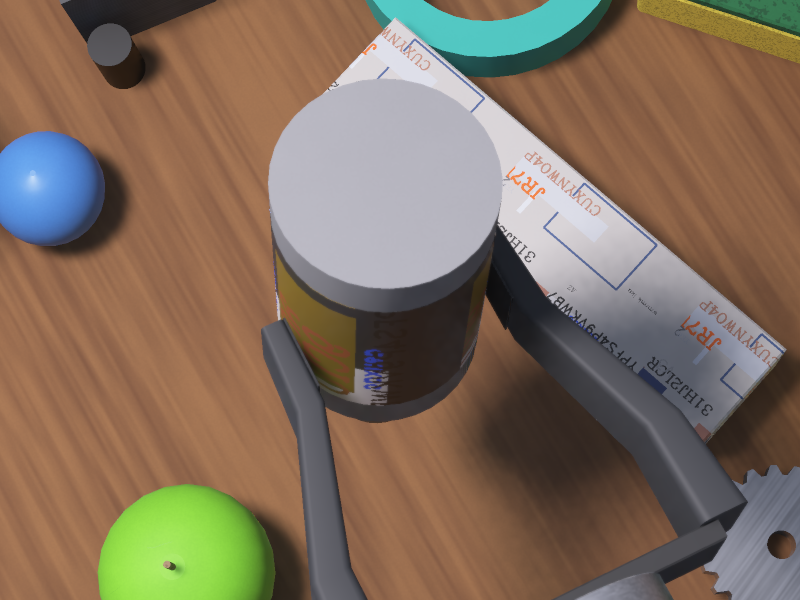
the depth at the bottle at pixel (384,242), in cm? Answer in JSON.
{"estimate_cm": 48.8}

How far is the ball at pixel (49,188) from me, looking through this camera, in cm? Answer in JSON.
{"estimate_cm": 70.6}

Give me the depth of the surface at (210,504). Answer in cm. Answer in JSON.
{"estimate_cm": 67.2}

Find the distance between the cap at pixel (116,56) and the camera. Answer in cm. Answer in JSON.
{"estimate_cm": 72.9}

